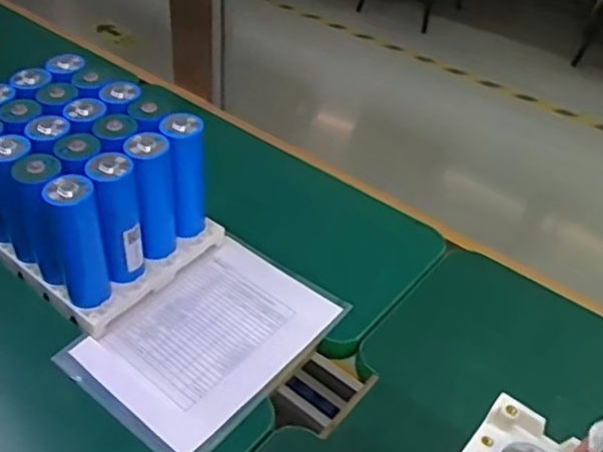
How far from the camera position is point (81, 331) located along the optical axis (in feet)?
1.82

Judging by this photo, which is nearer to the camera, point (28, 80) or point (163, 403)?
point (163, 403)

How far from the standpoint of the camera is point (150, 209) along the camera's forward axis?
554mm

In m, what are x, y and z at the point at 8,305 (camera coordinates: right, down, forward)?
(-0.285, 0.077, 0.574)

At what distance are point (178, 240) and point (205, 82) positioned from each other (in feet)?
1.07

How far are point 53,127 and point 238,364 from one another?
271mm

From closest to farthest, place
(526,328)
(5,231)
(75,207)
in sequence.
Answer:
1. (75,207)
2. (5,231)
3. (526,328)

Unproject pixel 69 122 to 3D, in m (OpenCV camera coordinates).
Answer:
(-0.212, -0.094, 0.549)

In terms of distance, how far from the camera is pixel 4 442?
0.47 meters

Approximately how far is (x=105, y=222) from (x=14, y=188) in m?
0.09

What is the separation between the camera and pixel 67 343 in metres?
0.54

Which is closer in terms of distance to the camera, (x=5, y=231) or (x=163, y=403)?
(x=163, y=403)

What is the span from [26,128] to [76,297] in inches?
6.30

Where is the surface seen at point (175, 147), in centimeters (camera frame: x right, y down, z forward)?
(-11.3, -6.9, 54.6)

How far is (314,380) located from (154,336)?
0.16 metres

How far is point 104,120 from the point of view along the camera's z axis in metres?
0.55

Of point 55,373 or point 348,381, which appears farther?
point 348,381

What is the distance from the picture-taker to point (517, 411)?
1.149 feet

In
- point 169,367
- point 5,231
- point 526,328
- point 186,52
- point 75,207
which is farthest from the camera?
point 186,52

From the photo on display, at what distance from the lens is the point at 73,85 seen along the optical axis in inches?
23.47

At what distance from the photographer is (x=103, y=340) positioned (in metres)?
0.55

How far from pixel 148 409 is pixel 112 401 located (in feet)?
0.11

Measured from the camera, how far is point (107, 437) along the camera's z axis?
48.5 centimetres
